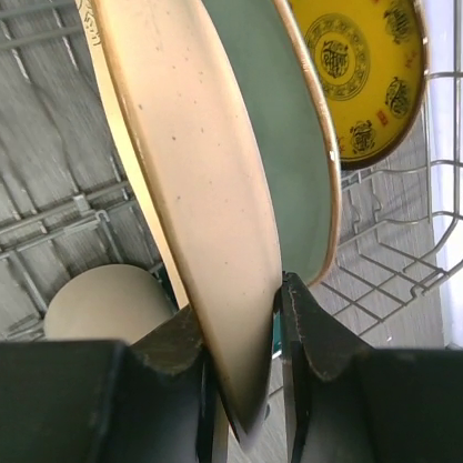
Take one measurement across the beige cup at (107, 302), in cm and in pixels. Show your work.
True size ~ 8.0 cm
Endpoints: (52, 300), (171, 306)
Size in pixels = sqrt((171 - 52)**2 + (306 - 300)**2) = 119 px
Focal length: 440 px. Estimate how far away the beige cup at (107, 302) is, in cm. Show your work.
Depth = focal length * true size / size in pixels = 440 * 8.0 / 119 = 29.6 cm
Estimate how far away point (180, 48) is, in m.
0.083
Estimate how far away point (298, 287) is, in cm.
12.2
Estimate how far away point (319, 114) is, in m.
0.142
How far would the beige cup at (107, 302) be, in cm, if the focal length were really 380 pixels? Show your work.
Depth = focal length * true size / size in pixels = 380 * 8.0 / 119 = 25.5 cm
